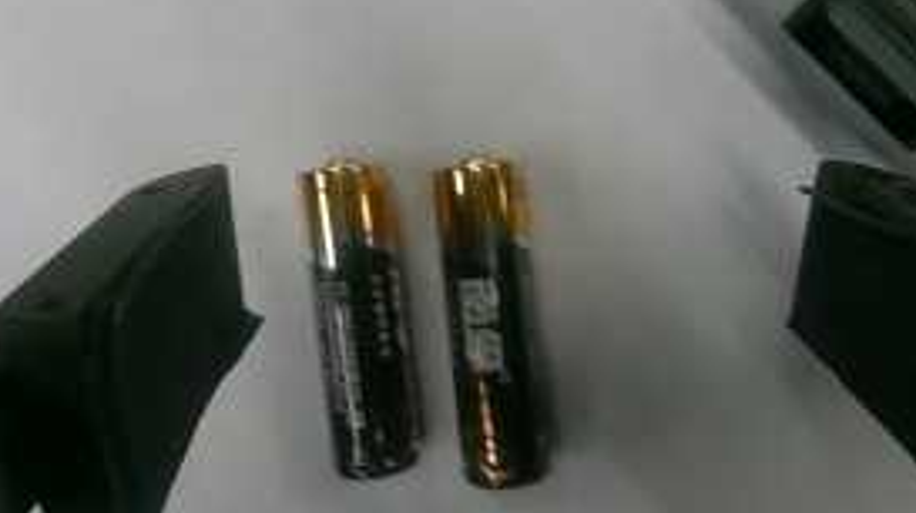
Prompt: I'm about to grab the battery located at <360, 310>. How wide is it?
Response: 1.4 cm

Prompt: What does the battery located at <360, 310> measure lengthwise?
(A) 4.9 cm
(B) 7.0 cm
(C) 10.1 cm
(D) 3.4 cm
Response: A

